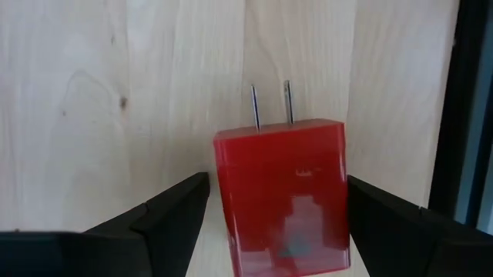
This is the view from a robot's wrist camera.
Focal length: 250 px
> Please say distance from gripper finger tip until the red plug block at (280,196). [cm] Answer in JSON.
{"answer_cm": 2.5}
